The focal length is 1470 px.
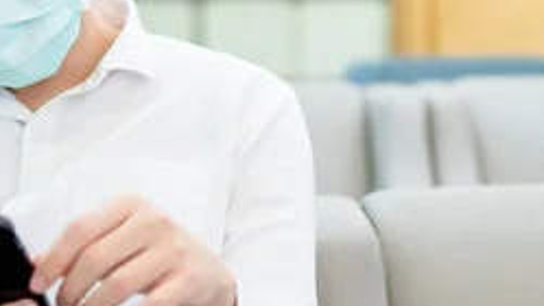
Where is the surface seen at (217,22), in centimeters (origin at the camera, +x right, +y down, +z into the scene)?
(-38, -91, 1027)

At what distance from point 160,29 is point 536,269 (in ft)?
28.0

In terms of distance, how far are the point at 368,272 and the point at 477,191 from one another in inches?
8.5

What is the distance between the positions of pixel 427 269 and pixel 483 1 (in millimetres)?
8853

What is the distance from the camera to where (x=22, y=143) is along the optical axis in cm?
170

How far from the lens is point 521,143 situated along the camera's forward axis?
421cm

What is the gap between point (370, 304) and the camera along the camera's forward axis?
6.01 ft

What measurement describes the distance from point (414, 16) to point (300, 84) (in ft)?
20.0

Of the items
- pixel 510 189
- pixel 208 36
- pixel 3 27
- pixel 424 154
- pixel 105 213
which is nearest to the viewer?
pixel 105 213

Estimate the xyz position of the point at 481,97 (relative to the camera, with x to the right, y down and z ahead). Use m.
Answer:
(0.61, -0.16, 4.32)

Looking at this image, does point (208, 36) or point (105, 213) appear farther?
point (208, 36)

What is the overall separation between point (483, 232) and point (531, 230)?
61 mm

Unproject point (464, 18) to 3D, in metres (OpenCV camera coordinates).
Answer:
(1.36, -0.96, 10.51)

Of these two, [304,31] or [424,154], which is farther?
[304,31]

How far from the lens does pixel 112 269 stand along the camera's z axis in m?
1.24

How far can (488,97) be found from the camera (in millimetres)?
4313

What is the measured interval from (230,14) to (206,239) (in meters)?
8.68

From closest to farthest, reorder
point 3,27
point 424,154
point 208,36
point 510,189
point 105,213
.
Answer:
1. point 105,213
2. point 3,27
3. point 510,189
4. point 424,154
5. point 208,36

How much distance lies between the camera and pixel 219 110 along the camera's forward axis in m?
1.72

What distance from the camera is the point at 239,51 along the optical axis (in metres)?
10.3

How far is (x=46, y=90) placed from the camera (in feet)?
5.78

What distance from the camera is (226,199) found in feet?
5.50

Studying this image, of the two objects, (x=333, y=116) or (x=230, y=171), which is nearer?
(x=230, y=171)
